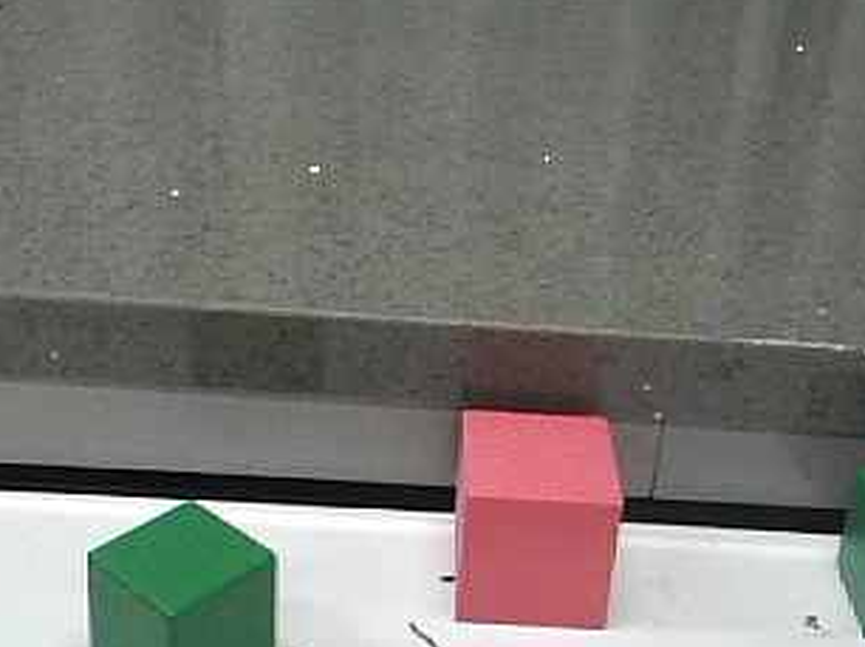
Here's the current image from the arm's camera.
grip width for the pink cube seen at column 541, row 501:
59 mm.
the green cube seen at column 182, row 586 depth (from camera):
474 mm.
